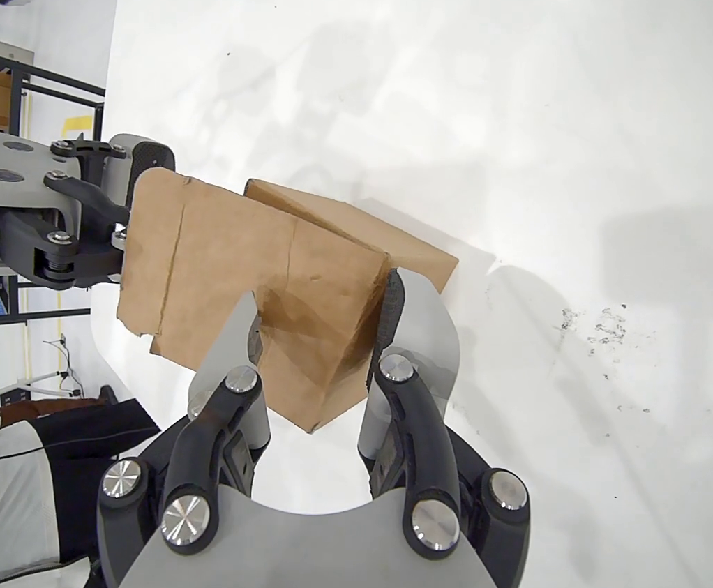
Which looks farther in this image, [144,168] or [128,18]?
[128,18]

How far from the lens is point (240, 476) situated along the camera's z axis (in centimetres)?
7.5

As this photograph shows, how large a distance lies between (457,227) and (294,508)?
240mm

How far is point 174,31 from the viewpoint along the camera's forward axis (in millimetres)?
311

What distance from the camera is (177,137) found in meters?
0.317

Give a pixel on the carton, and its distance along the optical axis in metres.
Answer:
(287, 263), 0.116 metres

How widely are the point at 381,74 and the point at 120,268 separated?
17.6 centimetres

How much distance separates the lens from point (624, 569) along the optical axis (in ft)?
0.464

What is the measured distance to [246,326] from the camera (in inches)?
4.04

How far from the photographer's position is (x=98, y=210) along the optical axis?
0.405 feet

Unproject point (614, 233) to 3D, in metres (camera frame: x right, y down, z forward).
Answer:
(0.105, -0.025, 0.140)

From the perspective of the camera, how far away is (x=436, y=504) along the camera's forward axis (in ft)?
0.194

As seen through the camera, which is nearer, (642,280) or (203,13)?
(642,280)

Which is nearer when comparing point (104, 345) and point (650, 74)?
point (650, 74)

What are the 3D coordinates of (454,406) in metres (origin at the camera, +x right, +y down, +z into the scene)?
(0.050, 0.061, 0.182)

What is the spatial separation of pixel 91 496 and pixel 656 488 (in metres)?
0.987

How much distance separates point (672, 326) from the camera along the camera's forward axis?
5.18 inches

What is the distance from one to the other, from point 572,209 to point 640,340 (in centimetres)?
6.0
